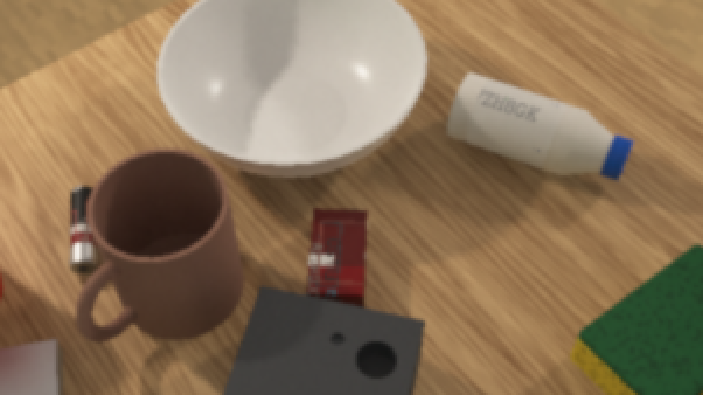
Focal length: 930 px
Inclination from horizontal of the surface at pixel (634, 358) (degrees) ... 0
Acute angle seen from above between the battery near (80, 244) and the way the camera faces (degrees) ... 9
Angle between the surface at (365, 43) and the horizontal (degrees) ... 49
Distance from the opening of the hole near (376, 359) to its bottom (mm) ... 17
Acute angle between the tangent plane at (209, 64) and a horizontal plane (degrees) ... 49
